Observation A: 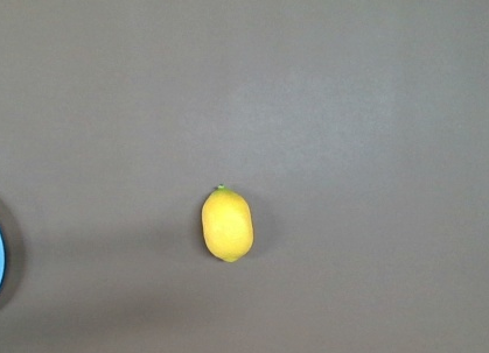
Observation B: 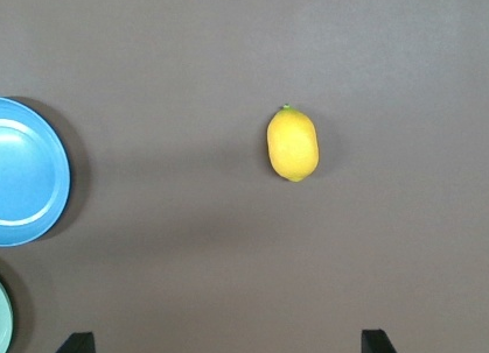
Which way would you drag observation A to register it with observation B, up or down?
up
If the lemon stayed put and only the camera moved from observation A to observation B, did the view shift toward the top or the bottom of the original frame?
the bottom
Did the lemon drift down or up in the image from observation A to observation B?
up
